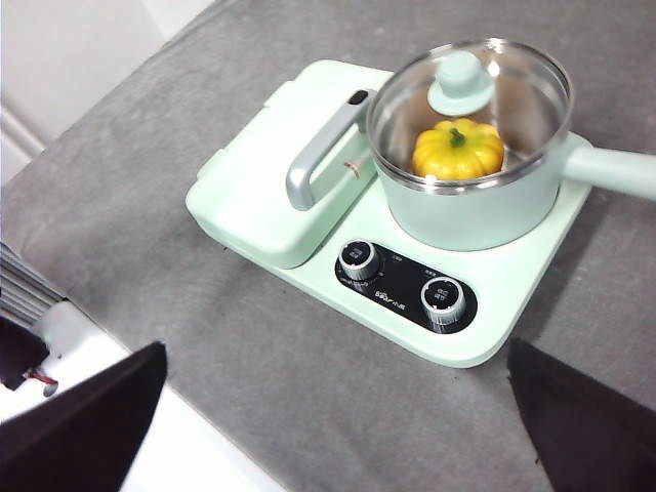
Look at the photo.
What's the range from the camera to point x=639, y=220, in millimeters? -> 427 millimeters.
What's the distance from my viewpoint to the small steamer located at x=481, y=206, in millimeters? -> 349 millimeters.
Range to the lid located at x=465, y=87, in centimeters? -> 34.1 centimeters.
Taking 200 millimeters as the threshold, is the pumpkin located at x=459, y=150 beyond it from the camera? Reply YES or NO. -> YES.
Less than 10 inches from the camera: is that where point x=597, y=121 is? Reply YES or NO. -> NO.
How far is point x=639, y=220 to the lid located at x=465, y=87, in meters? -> 0.223 meters.
